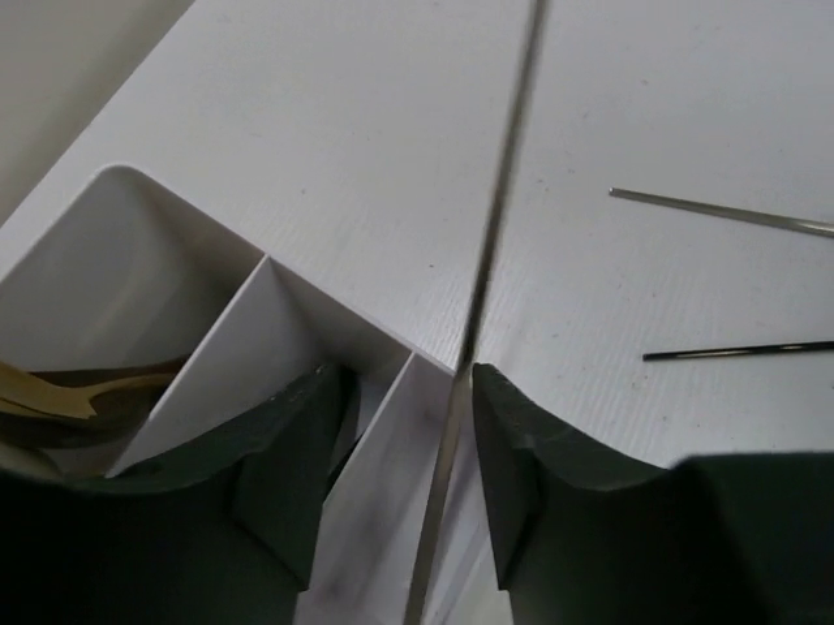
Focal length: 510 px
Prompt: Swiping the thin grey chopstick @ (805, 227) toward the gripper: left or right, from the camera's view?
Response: left

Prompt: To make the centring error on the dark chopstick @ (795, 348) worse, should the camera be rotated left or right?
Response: left

